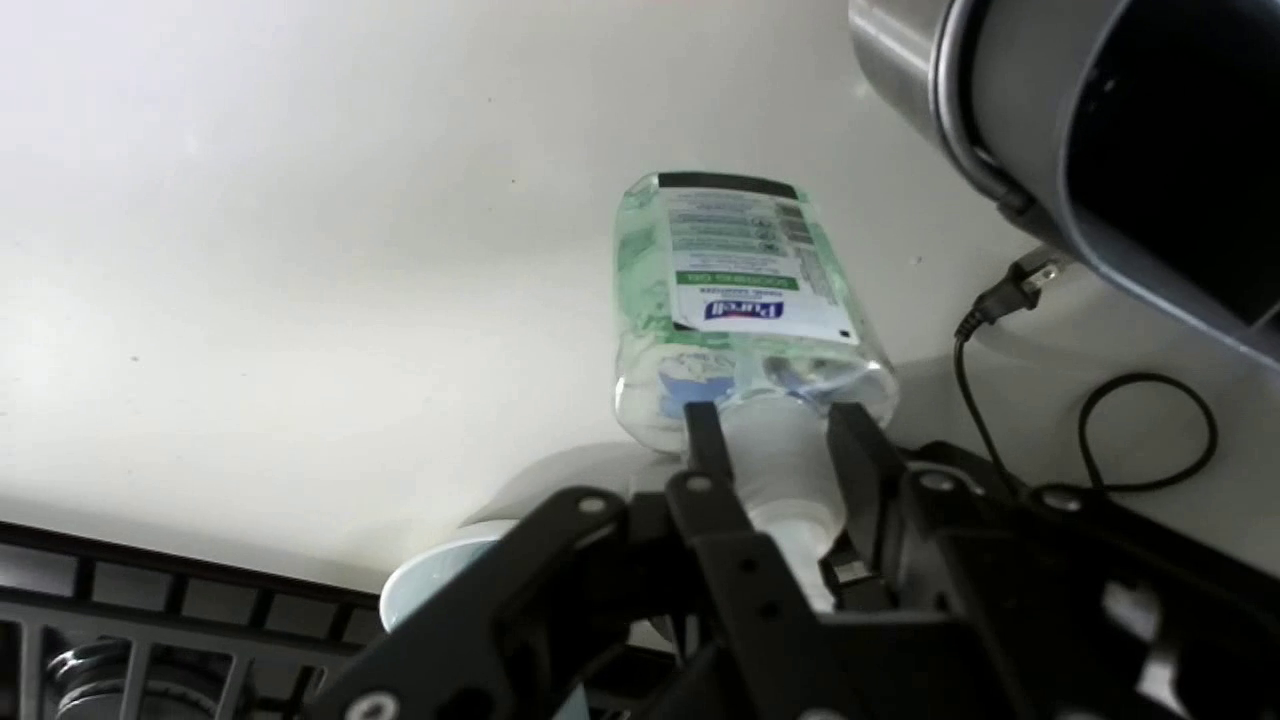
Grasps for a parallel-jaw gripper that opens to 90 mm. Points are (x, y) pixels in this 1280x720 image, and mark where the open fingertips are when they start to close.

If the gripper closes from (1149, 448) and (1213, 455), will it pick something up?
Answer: Yes

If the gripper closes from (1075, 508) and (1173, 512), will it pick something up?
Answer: No

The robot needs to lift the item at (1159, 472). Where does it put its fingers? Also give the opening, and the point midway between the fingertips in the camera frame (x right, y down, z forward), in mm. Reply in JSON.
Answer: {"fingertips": [[1126, 453], [1224, 463]], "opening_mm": 74, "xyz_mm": [322, 57, 445]}

